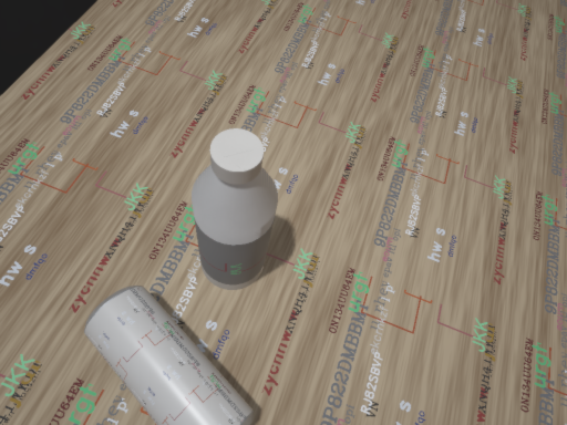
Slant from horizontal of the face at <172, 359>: 17°
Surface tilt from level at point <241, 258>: 90°
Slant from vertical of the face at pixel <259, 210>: 25°
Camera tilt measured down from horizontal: 61°
